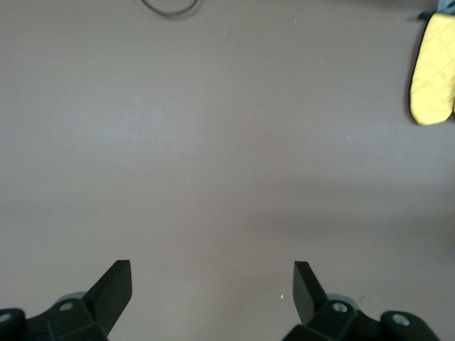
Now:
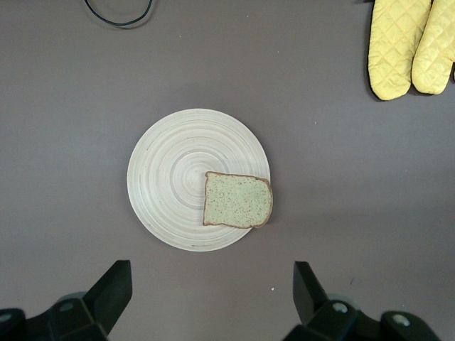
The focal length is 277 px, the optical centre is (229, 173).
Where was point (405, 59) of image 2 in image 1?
[450, 85]
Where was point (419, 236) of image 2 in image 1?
[435, 265]
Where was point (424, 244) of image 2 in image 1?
[439, 275]
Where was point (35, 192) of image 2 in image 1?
[61, 171]
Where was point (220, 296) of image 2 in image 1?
[228, 297]
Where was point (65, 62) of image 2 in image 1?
[106, 45]
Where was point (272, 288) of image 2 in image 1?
[281, 296]
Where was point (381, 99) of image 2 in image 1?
[418, 123]
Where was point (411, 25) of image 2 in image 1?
out of view
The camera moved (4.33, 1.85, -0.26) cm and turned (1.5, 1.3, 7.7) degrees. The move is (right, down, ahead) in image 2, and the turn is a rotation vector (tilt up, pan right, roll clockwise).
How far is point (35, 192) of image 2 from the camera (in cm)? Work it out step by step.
Match in image 1: (61, 171)
Lens distortion: small
Corrected for the turn = (61, 171) rotated by (-1.5, -1.3, -7.7) degrees = (54, 202)
Parallax in x = 54 − 35 = 19 px
Pixels from centre = 54 − 229 = -175 px
Depth = (focal length × move right − pixels from centre × move ahead) ÷ parallax = (277 × 4.33 − (-175) × (-0.26)) ÷ 19 = (1199.41 − 45.5) ÷ 19 = 1153.91 ÷ 19 = 60.7 cm
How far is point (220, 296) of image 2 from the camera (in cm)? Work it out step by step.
Match in image 1: (228, 297)
Lens distortion: small
Corrected for the turn = (228, 297) rotated by (-1.5, -1.3, -7.7) degrees = (239, 305)
Parallax in x = 239 − 220 = 19 px
Pixels from centre = 239 − 229 = 10 px
Depth = (focal length × move right − pixels from centre × move ahead) ÷ parallax = (277 × 4.33 − 10 × (-0.26)) ÷ 19 = (1199.41 − (-2.6)) ÷ 19 = 1202.01 ÷ 19 = 63.3 cm
